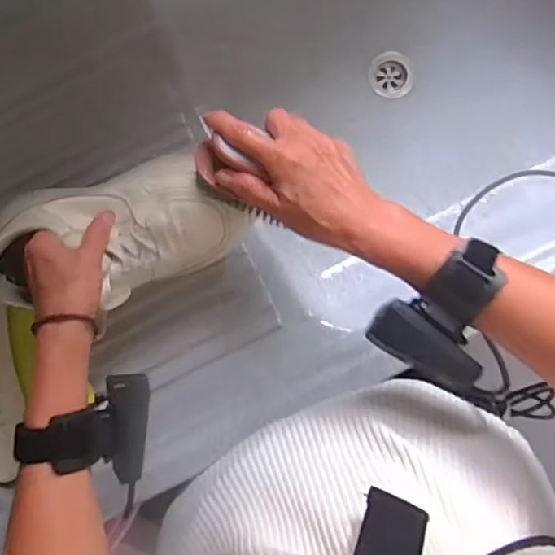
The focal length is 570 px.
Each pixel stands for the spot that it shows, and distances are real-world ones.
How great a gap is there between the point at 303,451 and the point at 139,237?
20.4 centimetres

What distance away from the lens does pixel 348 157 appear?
430 millimetres

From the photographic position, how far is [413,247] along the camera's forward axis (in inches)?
15.60

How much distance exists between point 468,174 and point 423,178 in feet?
0.181

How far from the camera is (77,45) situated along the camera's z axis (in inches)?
21.55

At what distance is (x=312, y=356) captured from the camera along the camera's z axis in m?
0.527

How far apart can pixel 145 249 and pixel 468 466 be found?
278 millimetres

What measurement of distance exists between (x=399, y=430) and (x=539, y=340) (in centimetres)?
11.4

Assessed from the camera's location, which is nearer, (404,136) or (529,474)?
(529,474)

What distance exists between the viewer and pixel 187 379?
0.555m

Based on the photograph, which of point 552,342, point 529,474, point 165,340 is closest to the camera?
point 552,342

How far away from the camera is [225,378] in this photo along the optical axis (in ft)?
1.798

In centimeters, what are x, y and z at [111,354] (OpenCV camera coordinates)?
(-16.1, 6.8, 54.8)

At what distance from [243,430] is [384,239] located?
8.69 inches

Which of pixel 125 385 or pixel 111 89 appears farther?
pixel 111 89

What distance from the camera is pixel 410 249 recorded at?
39.6cm

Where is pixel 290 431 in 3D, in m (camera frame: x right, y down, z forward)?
(0.006, 0.110, 0.457)

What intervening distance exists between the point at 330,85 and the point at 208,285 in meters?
0.336

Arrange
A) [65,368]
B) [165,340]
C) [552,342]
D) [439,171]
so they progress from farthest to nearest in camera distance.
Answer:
1. [439,171]
2. [165,340]
3. [65,368]
4. [552,342]

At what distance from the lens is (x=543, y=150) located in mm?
720

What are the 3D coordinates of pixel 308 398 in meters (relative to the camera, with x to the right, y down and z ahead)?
(0.023, 0.096, 0.511)

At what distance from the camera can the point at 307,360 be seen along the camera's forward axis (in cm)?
52.8
